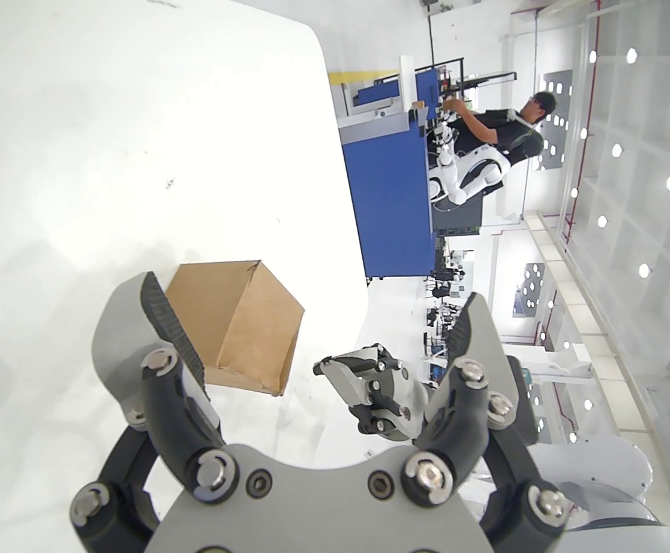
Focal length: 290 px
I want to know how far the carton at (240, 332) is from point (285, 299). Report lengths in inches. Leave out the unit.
2.2
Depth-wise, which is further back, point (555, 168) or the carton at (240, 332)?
point (555, 168)
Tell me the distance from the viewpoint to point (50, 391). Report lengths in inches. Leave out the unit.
5.7
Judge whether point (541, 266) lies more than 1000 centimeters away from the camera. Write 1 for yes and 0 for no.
0
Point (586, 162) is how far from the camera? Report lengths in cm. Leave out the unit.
549.5
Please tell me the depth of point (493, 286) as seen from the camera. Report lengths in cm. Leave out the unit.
620.9
